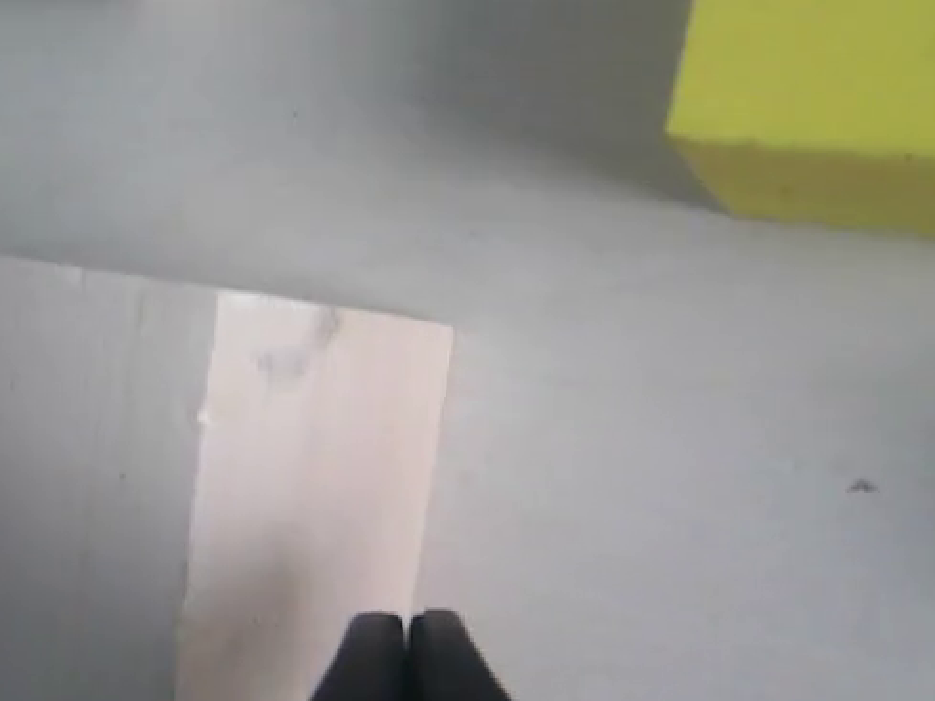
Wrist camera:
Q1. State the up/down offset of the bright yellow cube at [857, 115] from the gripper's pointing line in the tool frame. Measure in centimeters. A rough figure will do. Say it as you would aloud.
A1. up: seven centimetres

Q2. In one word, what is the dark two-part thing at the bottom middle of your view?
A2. Gripper

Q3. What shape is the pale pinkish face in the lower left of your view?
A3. It looks like a long rectangle.

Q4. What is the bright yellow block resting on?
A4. a pale grey surface

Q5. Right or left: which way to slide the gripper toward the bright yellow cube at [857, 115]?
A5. right

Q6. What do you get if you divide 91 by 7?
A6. Dividing 91 by 7 gives 13.

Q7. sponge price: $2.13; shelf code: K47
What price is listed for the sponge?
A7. $2.13

